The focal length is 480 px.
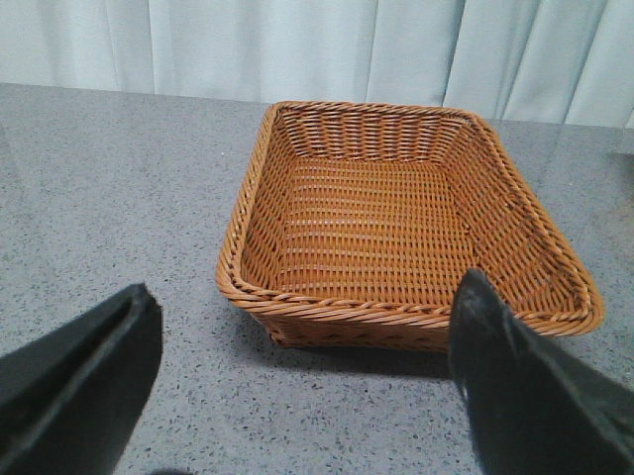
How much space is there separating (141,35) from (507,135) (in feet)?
1.741

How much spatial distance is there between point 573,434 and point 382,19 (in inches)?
25.92

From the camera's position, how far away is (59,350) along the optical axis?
2.93 inches

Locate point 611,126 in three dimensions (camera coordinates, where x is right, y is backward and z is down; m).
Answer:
(0.444, -0.741, -0.135)

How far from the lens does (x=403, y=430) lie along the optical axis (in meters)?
0.291

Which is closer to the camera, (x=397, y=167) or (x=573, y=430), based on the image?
(x=573, y=430)

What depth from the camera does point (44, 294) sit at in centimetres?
36.6

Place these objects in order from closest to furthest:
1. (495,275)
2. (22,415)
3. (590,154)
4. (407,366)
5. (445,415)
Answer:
(22,415)
(445,415)
(407,366)
(495,275)
(590,154)

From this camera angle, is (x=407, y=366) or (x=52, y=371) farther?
(x=407, y=366)

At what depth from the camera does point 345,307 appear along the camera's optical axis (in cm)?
28.1

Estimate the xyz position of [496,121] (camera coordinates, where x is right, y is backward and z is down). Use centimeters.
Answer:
(26.7, -73.0, -14.1)

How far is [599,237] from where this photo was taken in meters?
0.485

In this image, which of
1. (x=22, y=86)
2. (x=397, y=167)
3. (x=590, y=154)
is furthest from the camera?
(x=22, y=86)

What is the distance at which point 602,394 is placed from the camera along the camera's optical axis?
70 mm

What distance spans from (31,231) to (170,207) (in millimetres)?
119

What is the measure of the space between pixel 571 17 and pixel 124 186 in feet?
2.009

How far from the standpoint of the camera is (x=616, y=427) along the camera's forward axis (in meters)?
0.064

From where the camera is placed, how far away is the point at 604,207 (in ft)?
1.758

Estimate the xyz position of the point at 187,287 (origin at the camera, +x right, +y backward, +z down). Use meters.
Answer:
(-0.102, -0.382, 0.057)

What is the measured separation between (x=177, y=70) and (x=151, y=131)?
136mm

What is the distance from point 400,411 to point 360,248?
0.152 metres

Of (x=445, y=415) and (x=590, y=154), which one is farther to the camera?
(x=590, y=154)

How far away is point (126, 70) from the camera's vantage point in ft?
2.316
